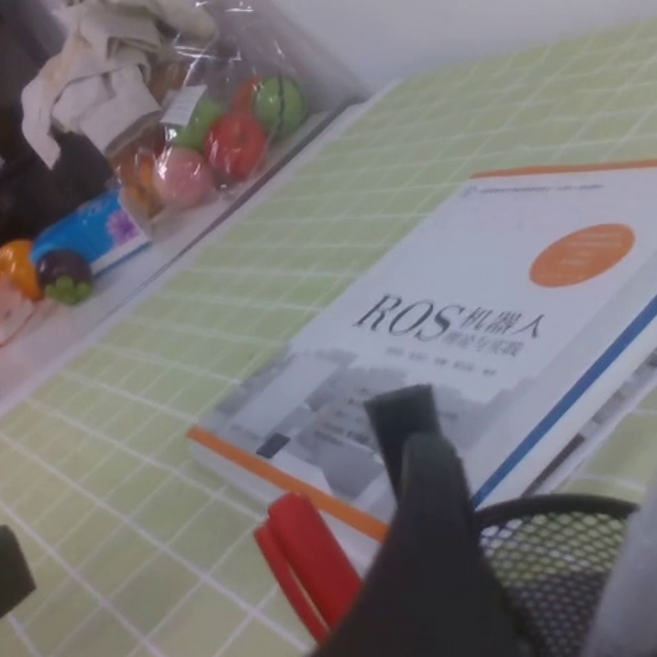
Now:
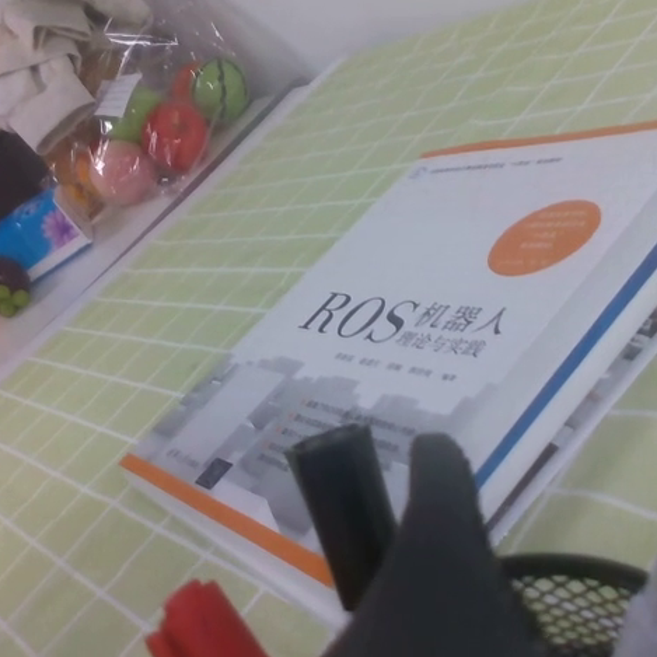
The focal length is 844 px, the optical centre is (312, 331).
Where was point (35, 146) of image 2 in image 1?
[103, 148]
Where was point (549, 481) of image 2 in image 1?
[574, 466]
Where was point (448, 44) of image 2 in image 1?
[502, 72]
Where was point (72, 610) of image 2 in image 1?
[137, 562]
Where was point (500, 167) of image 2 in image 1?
[546, 190]
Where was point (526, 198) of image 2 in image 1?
[567, 219]
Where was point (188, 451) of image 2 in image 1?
[249, 426]
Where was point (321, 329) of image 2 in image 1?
[373, 327]
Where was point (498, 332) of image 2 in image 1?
[535, 335]
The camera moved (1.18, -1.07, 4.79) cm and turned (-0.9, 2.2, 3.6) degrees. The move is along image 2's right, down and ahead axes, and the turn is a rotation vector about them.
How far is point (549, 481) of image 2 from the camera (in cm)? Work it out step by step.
In image 1: (574, 466)
Lens distortion: small
Corrected for the turn = (574, 466) rotated by (0.9, -2.2, -3.6) degrees = (546, 436)
Shift in y = 436 - 481 = -45 px
Pixels from centre = 436 - 331 = 105 px
Depth = (focal length * move down - pixels from centre * move ahead) / shift = (844 * (-1.07) - 105 * 4.79) / (-45) = (-903.08 - 502.95) / (-45) = -1406.03 / (-45) = 31.2 cm
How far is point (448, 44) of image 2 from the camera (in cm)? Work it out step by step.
In image 1: (502, 72)
Lens distortion: small
Corrected for the turn = (502, 72) rotated by (0.9, -2.2, -3.6) degrees = (452, 49)
Shift in y = 49 - 44 = 5 px, too small to triangulate
Estimated depth: about 81.2 cm
